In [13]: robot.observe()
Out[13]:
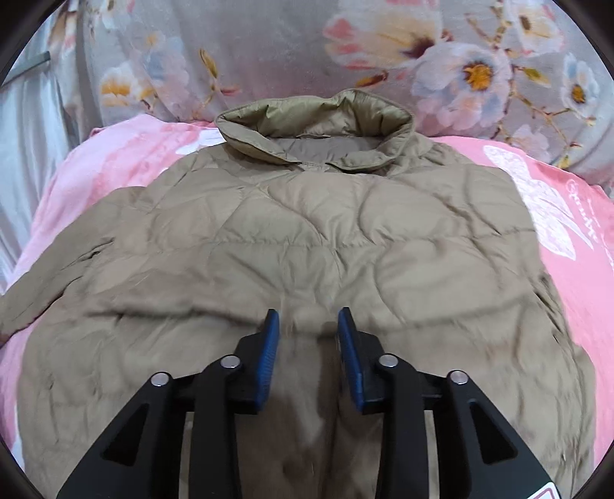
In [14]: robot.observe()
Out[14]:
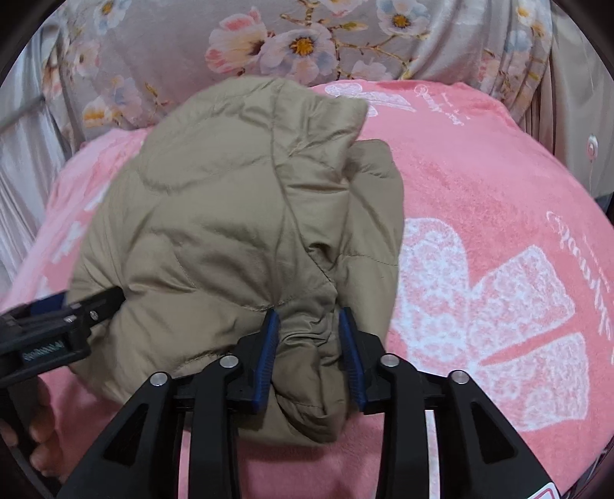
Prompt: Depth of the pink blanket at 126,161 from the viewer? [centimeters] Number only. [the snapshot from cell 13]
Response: 31.0

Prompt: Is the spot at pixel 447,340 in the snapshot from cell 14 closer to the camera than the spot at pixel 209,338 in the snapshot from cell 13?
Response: no

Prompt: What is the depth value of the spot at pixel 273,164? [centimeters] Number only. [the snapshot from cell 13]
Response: 25.8

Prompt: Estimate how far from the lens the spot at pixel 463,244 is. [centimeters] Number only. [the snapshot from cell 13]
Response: 15.5

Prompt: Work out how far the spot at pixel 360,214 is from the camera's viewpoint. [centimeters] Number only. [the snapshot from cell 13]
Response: 17.9

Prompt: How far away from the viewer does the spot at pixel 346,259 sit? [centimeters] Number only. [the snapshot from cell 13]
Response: 15.9

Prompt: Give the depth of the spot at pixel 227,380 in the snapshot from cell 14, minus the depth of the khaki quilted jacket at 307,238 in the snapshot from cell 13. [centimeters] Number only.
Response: -10.3

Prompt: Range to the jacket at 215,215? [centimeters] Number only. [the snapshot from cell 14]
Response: 11.2

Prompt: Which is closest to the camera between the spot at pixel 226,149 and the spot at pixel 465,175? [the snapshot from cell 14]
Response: spot at pixel 226,149

